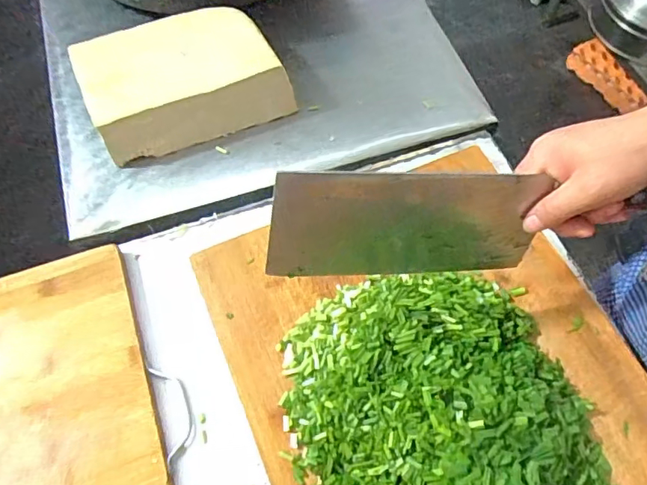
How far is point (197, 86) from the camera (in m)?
0.55
